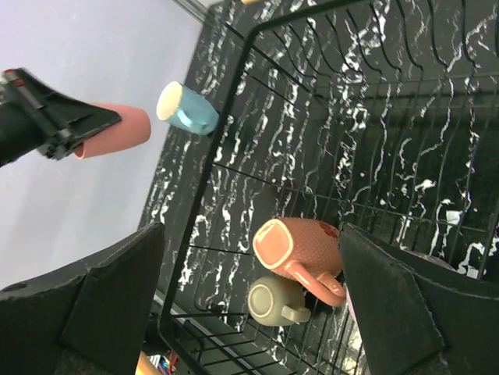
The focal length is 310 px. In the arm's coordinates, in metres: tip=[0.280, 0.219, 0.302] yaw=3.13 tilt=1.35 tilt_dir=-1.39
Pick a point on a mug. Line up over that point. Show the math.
Mug: pixel (297, 248)
Going straight down, the gripper lands at: (418, 279)
Offset right in the image ~ -0.081 m
Offset up in the image ~ 0.030 m
Image right, in the arm's axes = (cos(yaw), sin(yaw)) = (cos(3.13), sin(3.13)) = (-1.000, 0.012)
Image up, in the arm's axes = (-sin(yaw), cos(yaw)) = (-0.012, -1.000)
Move = offset right * image right + offset up * image up = -0.081 * (-1.000, 0.012) + 0.030 * (-0.012, -1.000) = (0.081, -0.031) m
New position = tip + move = (0.280, 0.219) + (0.081, -0.031) = (0.361, 0.188) m
Distance to move = sqrt(0.081**2 + (-0.031)**2) = 0.087 m
Already lined up (within 0.02 m)? 0.087 >= 0.02, so no
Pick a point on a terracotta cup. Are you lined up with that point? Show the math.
Terracotta cup: pixel (130, 132)
Going straight down, the gripper lands at: (418, 279)
Offset right in the image ~ -0.280 m
Offset up in the image ~ 0.212 m
Image right, in the arm's axes = (cos(yaw), sin(yaw)) = (cos(3.13), sin(3.13)) = (-1.000, 0.012)
Image up, in the arm's axes = (-sin(yaw), cos(yaw)) = (-0.012, -1.000)
Move = offset right * image right + offset up * image up = -0.280 * (-1.000, 0.012) + 0.212 * (-0.012, -1.000) = (0.277, -0.215) m
New position = tip + move = (0.280, 0.219) + (0.277, -0.215) = (0.557, 0.004) m
Distance to move = sqrt(0.277**2 + (-0.215)**2) = 0.351 m
Lined up (within 0.02 m)? 0.351 >= 0.02, so no
